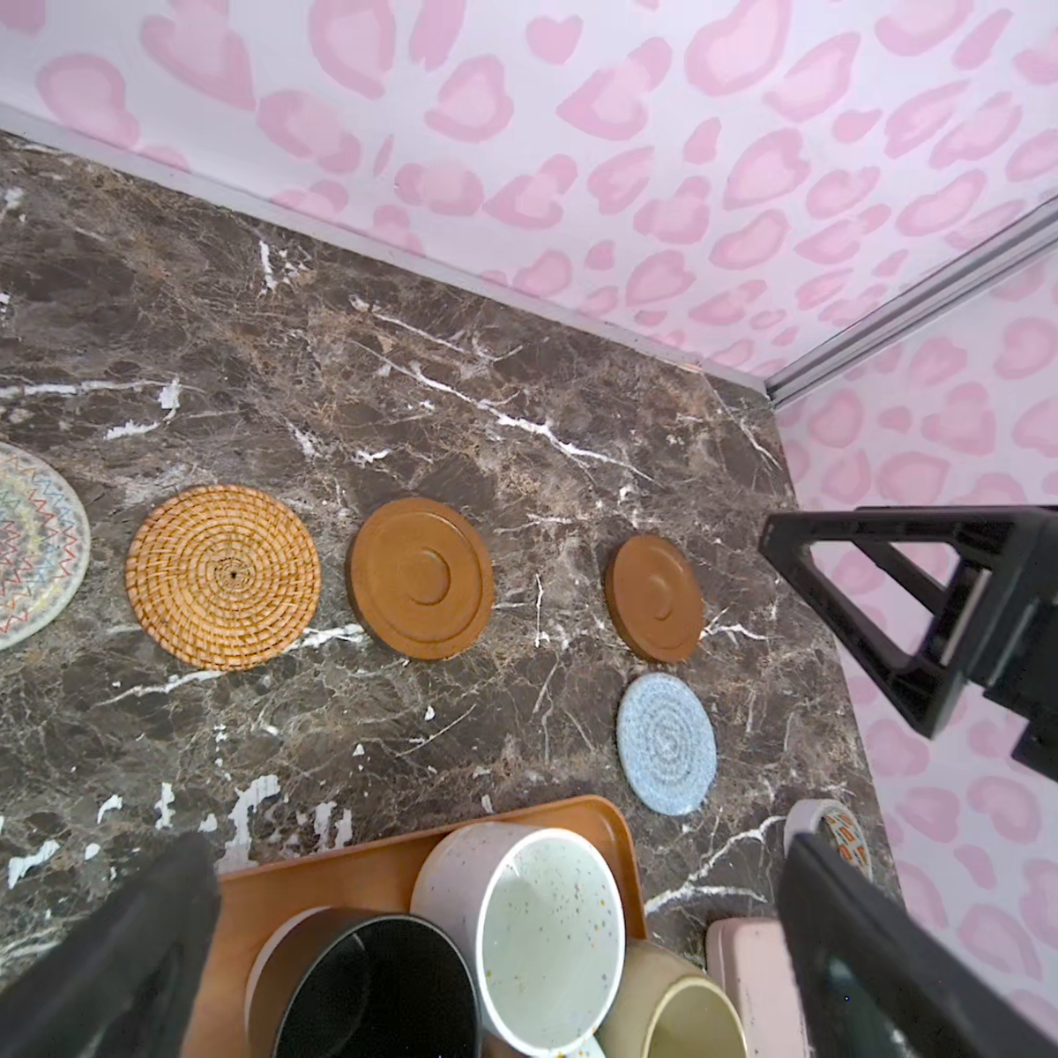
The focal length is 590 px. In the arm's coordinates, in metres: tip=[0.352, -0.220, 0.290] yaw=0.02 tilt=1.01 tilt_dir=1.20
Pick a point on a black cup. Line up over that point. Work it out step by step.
Black cup: at (364, 986)
Where the gripper would land: (203, 838)
Offset right in the image ≈ 0.090 m
Offset up in the image ≈ -0.067 m
Image right, in the arm's axes = (cos(yaw), sin(yaw)) = (cos(0.02), sin(0.02)) = (1.000, 0.020)
Image up, in the arm's axes = (-sin(yaw), cos(yaw)) = (-0.020, 1.000)
Move = offset right · image right + offset up · image up = 0.090 · (1.000, 0.020) + (-0.067) · (-0.020, 1.000) = (0.091, -0.065) m
Goal = tip + move = (0.352, -0.220) + (0.091, -0.065) = (0.443, -0.285) m
Distance to move = √(0.091² + (-0.065)²) = 0.112 m
Lined up already (within 0.02 m)? 0.112 ≥ 0.02, so no
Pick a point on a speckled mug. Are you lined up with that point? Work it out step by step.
Speckled mug: at (534, 868)
Where the gripper would land: (203, 838)
Offset right in the image ≈ 0.176 m
Offset up in the image ≈ -0.018 m
Image right, in the arm's axes = (cos(yaw), sin(yaw)) = (cos(0.02), sin(0.02)) = (1.000, 0.020)
Image up, in the arm's axes = (-sin(yaw), cos(yaw)) = (-0.020, 1.000)
Move = offset right · image right + offset up · image up = 0.176 · (1.000, 0.020) + (-0.018) · (-0.020, 1.000) = (0.176, -0.014) m
Goal = tip + move = (0.352, -0.220) + (0.176, -0.014) = (0.528, -0.234) m
Distance to move = √(0.176² + (-0.014)²) = 0.177 m
Lined up (within 0.02 m)? 0.177 ≥ 0.02, so no
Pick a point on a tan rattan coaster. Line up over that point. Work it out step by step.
Tan rattan coaster: at (223, 560)
Where the gripper would land: (203, 838)
Offset right in the image ≈ -0.016 m (as if seen from straight overhead; perspective puts the point's pixel right of the landing spot)
Offset up in the image ≈ 0.140 m
Image right, in the arm's axes = (cos(yaw), sin(yaw)) = (cos(0.02), sin(0.02)) = (1.000, 0.020)
Image up, in the arm's axes = (-sin(yaw), cos(yaw)) = (-0.020, 1.000)
Move = offset right · image right + offset up · image up = -0.016 · (1.000, 0.020) + 0.140 · (-0.020, 1.000) = (-0.019, 0.140) m
Goal = tip + move = (0.352, -0.220) + (-0.019, 0.140) = (0.333, -0.080) m
Distance to move = √((-0.019)² + 0.140²) = 0.141 m
Lined up already (within 0.02 m)? 0.141 ≥ 0.02, so no
